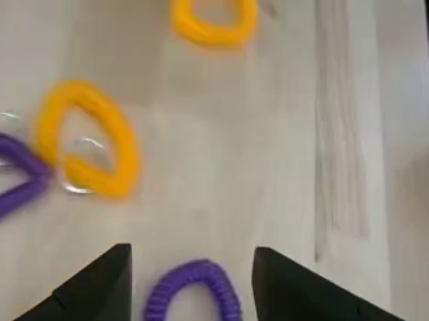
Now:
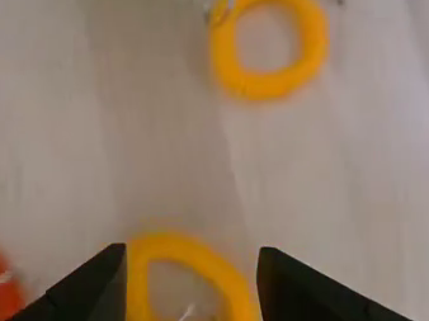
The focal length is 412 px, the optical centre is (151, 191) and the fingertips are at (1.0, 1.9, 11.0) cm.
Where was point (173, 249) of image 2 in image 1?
[91, 97]
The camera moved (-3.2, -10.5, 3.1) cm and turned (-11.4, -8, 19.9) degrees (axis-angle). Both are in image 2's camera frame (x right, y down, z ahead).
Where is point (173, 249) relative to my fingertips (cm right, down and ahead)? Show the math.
Same point in image 1: (91, 97)
Lens distortion: small
With the camera's turn undone = (91, 97) rotated by (11.4, 8, -19.9) degrees = (102, 27)
Parallax in y = 27 - 249 = -222 px
Pixels from centre = 27 - 191 = -164 px
Depth = (focal length × move down - pixels from centre × move ahead) / parallax = (412 × (-10.5) - (-164) × 3.1) / (-222) = (-4326 - (-508.4)) / (-222) = -3817.6 / (-222) = 17.2 cm
Right of the camera = (x - centre x) × depth / focal length = (173 - 151) × 17.2 / 412 = 0.9 cm
Down from the camera = (y - centre y) × depth / focal length = (249 - 191) × 17.2 / 412 = 2.4 cm
From the fingertips = (right, down, depth) - fingertips = (0.9, 2.4, 17.2) - (1.0, 1.9, 11.0) = (-0.1, 0.5, 6.2) cm
Between the fingers? no
